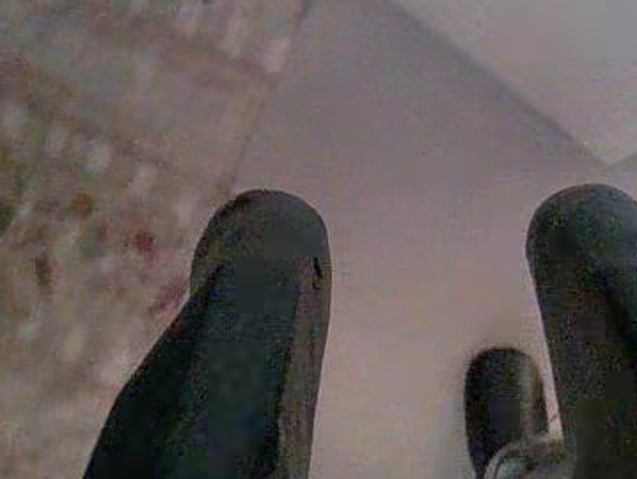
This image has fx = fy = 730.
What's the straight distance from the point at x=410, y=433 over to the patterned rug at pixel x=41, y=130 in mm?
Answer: approx. 454 millimetres
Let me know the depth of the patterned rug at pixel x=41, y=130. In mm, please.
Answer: approx. 723 millimetres
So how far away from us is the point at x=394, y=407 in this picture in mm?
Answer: approx. 645 millimetres
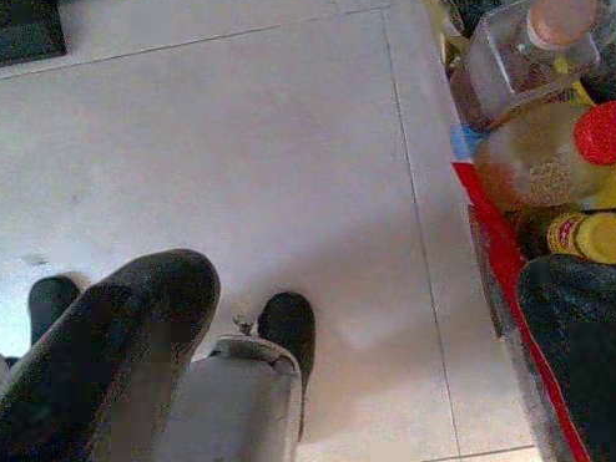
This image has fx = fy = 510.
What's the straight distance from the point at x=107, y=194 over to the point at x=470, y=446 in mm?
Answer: approx. 567 millimetres
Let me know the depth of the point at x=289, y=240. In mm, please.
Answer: approx. 647 millimetres
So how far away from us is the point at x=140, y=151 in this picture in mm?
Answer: approx. 660 millimetres
